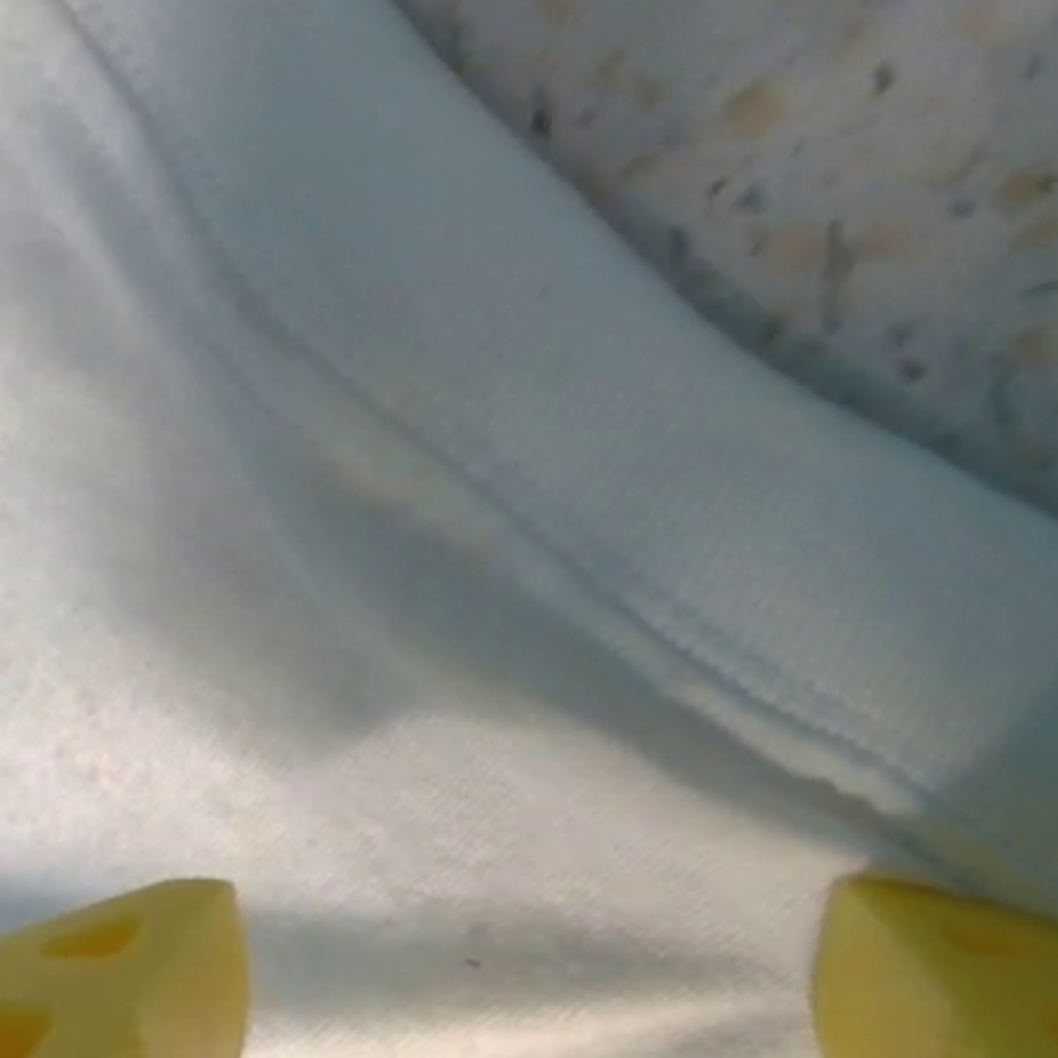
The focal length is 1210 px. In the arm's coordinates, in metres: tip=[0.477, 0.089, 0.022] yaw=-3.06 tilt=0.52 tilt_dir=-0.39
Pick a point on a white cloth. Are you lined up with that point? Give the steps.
White cloth: pixel (115, 448)
Spot straight below the gripper: (558, 914)
Gap right in the picture ≈ -0.043 m
Gap up in the picture ≈ 0.034 m
Picture right, in the arm's axes = (cos(yaw), sin(yaw)) = (cos(-3.06), sin(-3.06)) = (-0.997, -0.082)
Picture up, in the arm's axes = (-sin(yaw), cos(yaw)) = (0.082, -0.997)
Move = gap right · picture right + gap up · picture up = -0.043 · (-0.997, -0.082) + 0.034 · (0.082, -0.997) = (0.046, -0.030) m
New position = tip + move = (0.477, 0.089) + (0.046, -0.030) = (0.523, 0.059) m
Length of the move = √(0.046² + (-0.030)²) = 0.055 m
Lined up (within 0.02 m)? 0.055 ≥ 0.02, so no
